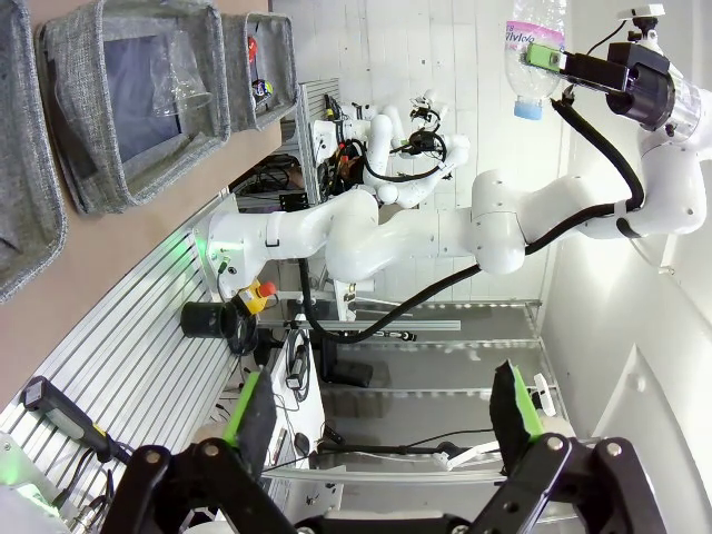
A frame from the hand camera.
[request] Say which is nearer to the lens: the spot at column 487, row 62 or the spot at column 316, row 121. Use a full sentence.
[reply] Of the spot at column 487, row 62 and the spot at column 316, row 121, the camera is closer to the spot at column 316, row 121.
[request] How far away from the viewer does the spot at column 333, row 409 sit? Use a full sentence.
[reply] The z-distance from the camera to the spot at column 333, row 409 is 10.5 ft.
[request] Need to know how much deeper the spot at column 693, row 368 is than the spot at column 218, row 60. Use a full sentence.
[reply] Behind the spot at column 218, row 60, at a greater camera distance, sits the spot at column 693, row 368, by 3.2 ft.
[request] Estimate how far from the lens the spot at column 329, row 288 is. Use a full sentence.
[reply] The spot at column 329, row 288 is at a depth of 7.5 ft.
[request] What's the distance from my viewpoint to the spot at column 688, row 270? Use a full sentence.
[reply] Judging by eye, the spot at column 688, row 270 is 5.3 ft from the camera.
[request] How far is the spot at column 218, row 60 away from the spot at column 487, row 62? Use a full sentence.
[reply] The Euclidean distance from the spot at column 218, row 60 to the spot at column 487, row 62 measures 10.8 ft.
